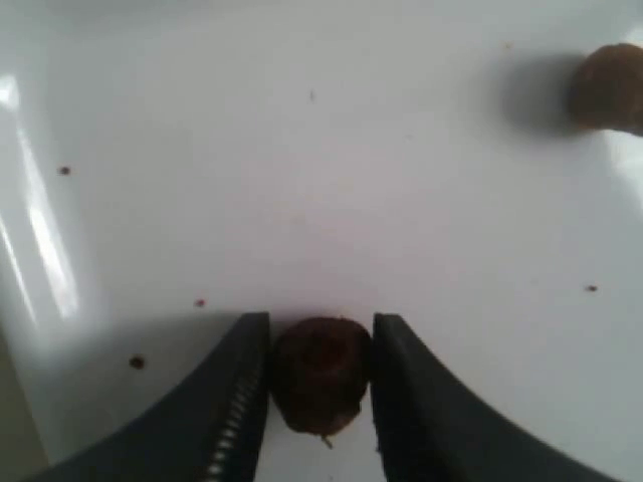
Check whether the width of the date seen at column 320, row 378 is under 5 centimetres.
Yes.
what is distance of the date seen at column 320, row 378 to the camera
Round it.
0.10 metres.
